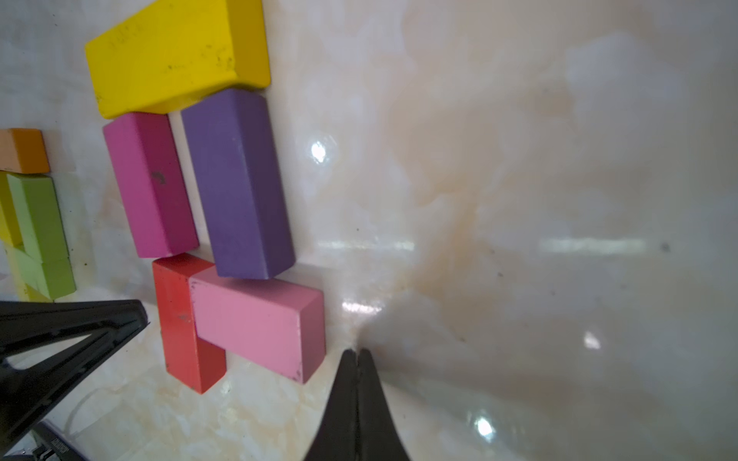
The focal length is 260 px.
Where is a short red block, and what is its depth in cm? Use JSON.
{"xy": [196, 359], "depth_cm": 12.4}
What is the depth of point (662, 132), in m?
0.056
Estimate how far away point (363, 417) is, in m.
0.065
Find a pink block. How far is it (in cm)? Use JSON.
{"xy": [262, 319], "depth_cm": 9.7}
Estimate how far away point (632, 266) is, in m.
0.062
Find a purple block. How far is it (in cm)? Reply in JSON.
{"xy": [226, 122], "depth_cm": 8.6}
